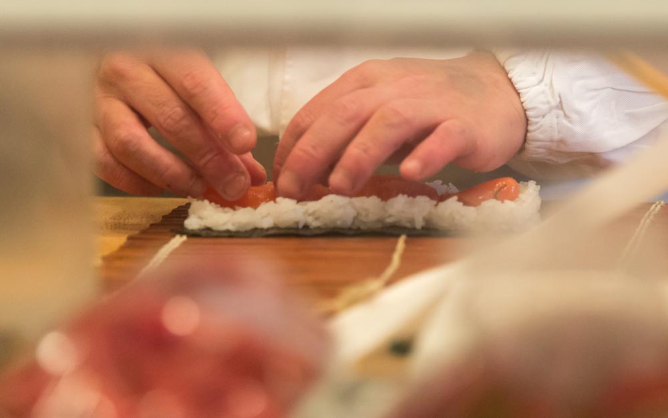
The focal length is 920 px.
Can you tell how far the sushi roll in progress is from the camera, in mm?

510

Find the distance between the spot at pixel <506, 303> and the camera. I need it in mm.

284

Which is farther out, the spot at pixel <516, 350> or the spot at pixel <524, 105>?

spot at pixel <524, 105>

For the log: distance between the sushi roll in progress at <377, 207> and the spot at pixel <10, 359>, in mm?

253

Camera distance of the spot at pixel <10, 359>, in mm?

299

